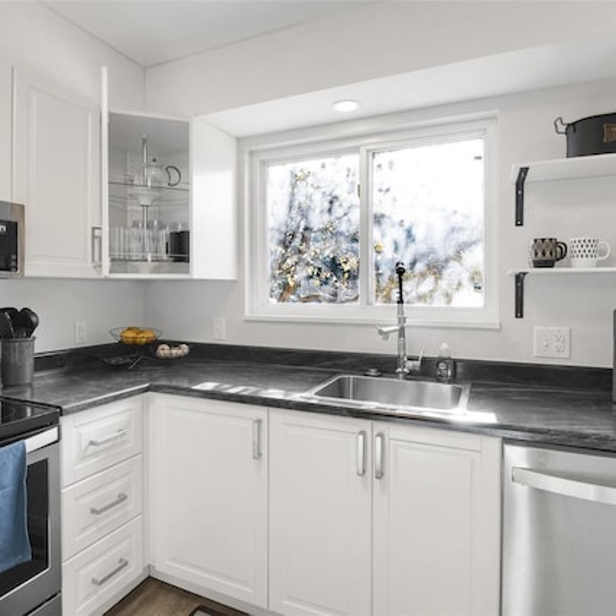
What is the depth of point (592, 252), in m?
1.678
